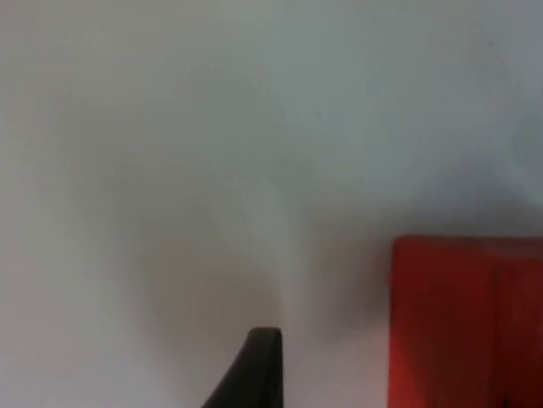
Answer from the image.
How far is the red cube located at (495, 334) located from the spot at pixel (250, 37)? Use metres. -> Approx. 0.081 m.
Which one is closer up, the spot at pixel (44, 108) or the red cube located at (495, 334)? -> The red cube located at (495, 334).
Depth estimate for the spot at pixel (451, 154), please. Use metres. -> Approx. 0.138 m.
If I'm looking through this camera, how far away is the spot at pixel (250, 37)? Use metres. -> Approx. 0.134 m.
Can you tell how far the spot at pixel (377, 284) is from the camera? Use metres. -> Approx. 0.137 m.
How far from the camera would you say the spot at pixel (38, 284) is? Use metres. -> Approx. 0.129 m.
